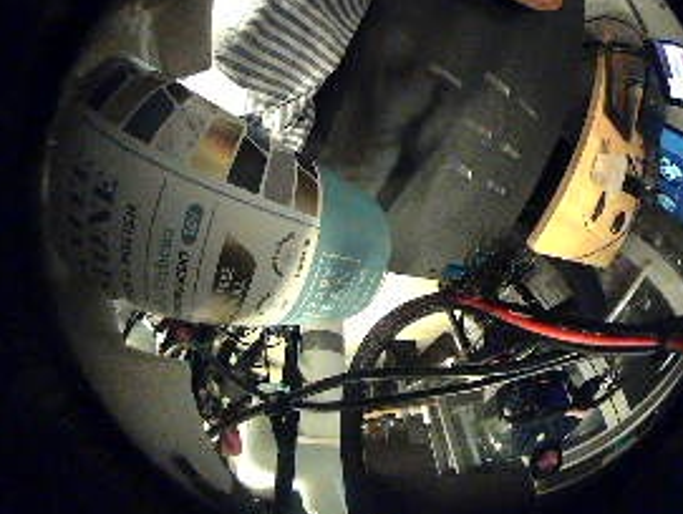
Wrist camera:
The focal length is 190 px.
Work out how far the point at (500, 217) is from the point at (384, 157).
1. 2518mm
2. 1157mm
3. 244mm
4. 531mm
3.
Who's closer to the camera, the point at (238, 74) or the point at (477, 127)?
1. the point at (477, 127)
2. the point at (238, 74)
2.
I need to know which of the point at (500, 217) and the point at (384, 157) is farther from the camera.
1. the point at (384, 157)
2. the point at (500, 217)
2.
